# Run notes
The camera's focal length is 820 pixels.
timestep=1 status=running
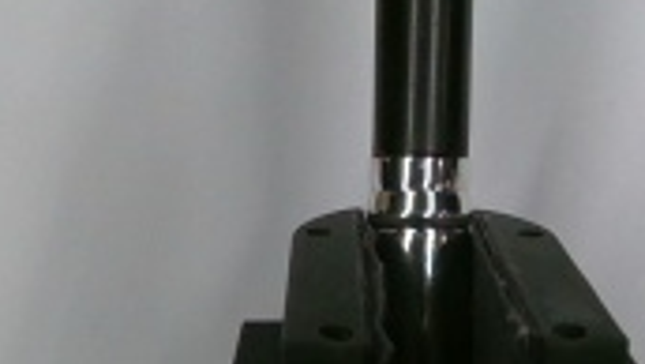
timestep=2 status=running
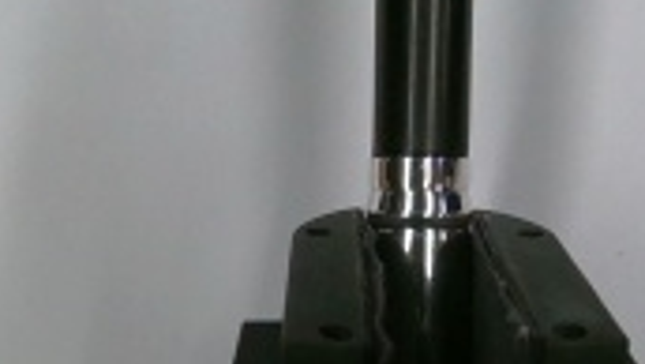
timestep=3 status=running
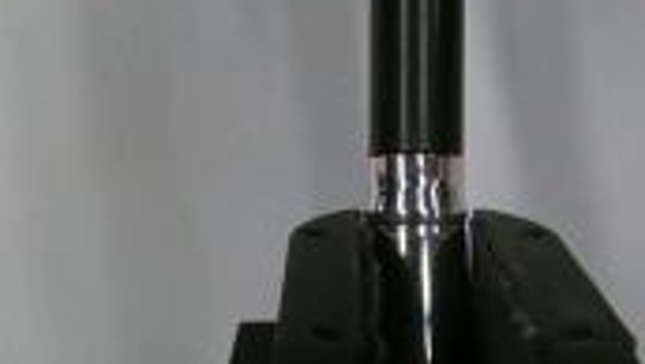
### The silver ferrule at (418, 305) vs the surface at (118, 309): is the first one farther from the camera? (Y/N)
N

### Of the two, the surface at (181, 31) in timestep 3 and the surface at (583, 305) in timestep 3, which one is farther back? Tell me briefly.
the surface at (181, 31) in timestep 3

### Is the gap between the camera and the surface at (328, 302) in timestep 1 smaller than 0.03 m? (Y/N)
N

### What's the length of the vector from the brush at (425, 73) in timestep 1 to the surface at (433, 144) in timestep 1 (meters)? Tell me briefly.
Estimated: 0.007 m.

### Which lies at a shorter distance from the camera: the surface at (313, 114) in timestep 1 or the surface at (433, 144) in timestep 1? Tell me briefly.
The closer one is the surface at (433, 144) in timestep 1.

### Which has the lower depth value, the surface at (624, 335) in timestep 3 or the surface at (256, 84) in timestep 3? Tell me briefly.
The surface at (624, 335) in timestep 3, by the look of it.

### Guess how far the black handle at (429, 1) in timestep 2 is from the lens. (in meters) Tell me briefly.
It's 0.089 m away.

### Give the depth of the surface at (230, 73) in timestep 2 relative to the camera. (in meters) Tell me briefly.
It's about 0.156 m away.

